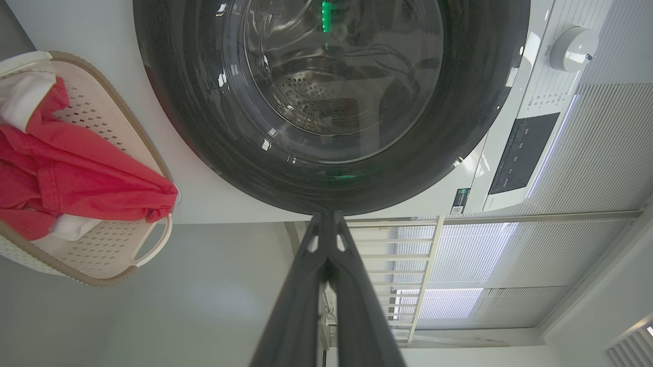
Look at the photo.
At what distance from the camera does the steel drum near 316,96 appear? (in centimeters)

39.9 cm

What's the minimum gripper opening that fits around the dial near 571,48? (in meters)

0.054 m

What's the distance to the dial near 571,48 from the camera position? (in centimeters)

31.0 cm

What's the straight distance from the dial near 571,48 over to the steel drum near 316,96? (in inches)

13.8 in

